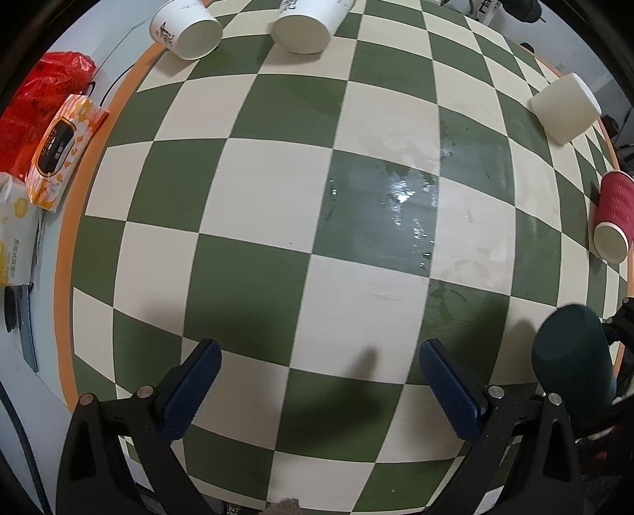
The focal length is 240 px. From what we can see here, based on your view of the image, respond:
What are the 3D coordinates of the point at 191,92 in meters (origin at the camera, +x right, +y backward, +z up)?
(-0.119, -0.169, 0.159)

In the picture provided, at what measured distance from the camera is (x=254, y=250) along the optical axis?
0.154 meters

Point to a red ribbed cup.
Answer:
(612,218)

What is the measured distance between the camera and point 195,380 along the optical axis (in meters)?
0.078

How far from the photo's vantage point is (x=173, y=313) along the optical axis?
15.1 cm

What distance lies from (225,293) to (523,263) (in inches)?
9.18

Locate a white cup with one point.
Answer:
[563,108]

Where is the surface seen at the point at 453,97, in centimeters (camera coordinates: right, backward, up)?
(12.6, -16.4, 15.1)

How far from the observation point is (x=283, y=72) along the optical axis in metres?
0.168

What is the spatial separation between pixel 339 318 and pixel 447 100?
21.1 centimetres

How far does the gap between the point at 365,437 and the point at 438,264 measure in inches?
5.35

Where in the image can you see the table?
(277, 197)

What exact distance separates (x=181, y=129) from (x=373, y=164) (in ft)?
0.532

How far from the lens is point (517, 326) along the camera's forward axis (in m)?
0.145

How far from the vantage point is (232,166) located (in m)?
0.160

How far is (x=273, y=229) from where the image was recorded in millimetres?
155

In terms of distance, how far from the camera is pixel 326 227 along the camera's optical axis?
15.5cm
